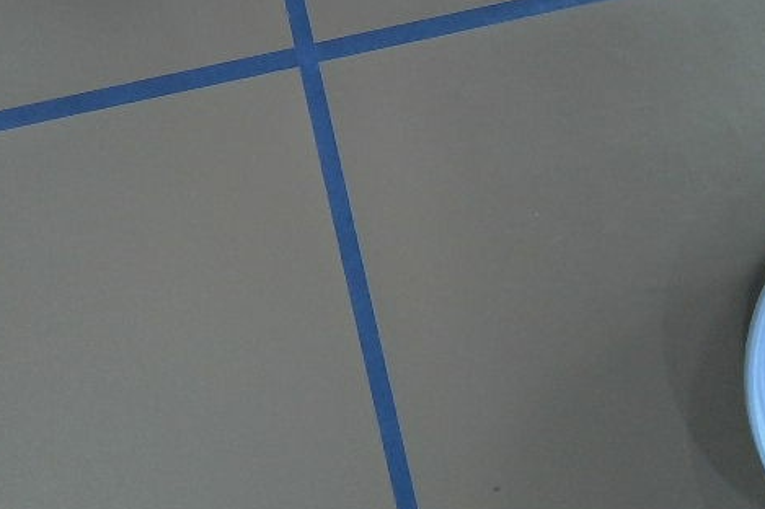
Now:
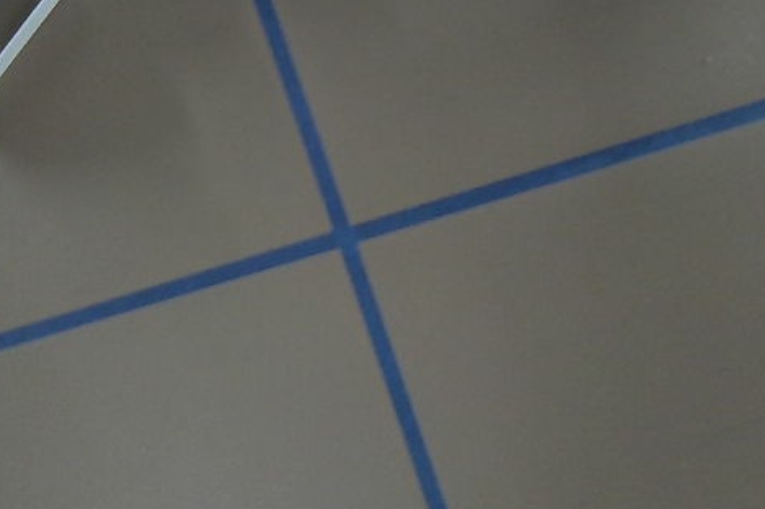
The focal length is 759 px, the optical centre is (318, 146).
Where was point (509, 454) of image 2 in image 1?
[459, 297]
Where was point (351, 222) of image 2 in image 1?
[315, 40]
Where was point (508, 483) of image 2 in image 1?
[454, 329]
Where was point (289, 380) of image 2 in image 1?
[229, 205]
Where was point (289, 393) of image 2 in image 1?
[228, 219]
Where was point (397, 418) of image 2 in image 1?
[343, 252]
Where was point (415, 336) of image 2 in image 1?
[371, 165]
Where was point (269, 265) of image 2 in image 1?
[221, 76]
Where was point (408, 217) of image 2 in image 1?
[376, 38]
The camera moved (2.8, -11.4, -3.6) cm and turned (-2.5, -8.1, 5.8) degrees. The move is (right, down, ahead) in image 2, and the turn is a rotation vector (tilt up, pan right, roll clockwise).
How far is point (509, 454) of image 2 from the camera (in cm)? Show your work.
Match in image 1: (459, 297)
Lens distortion: small
Without the rotation = (459, 297) rotated by (2.5, 8.1, -5.8) degrees = (586, 247)
Shift in y = 247 - 454 = -207 px
Pixels from centre = 247 - 146 = 101 px
Depth = (focal length * move down - pixels from centre * move ahead) / shift = (759 * (-11.4) - 101 * (-3.6)) / (-207) = (-8652.6 - (-363.6)) / (-207) = -8289 / (-207) = 40.0 cm
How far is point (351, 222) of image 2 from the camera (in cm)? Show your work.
Match in image 1: (315, 40)
Lens distortion: small
Without the rotation = (315, 40) rotated by (2.5, 8.1, -5.8) degrees = (411, 0)
Shift in y = 0 - 222 = -222 px
Pixels from centre = 0 - 146 = -146 px
Depth = (focal length * move down - pixels from centre * move ahead) / shift = (759 * (-11.4) - (-146) * (-3.6)) / (-222) = (-8652.6 - 525.6) / (-222) = -9178.2 / (-222) = 41.3 cm
